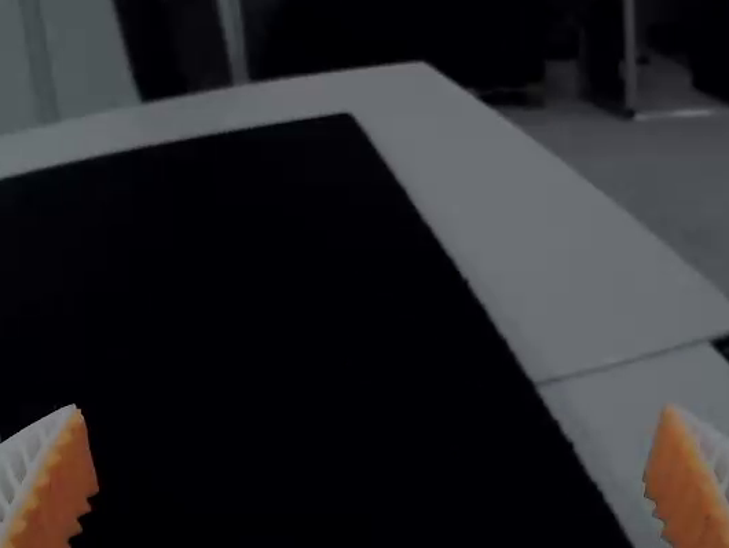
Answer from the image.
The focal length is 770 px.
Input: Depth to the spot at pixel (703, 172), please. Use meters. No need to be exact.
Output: 2.6 m.
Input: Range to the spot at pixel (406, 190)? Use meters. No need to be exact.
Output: 0.7 m.
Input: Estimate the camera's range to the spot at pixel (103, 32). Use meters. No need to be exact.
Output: 3.1 m.
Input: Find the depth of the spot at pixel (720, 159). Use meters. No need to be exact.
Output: 2.8 m.
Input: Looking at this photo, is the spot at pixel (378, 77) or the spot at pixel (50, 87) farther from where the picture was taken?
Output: The spot at pixel (50, 87).
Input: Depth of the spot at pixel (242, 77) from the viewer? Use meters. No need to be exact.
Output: 3.4 m.
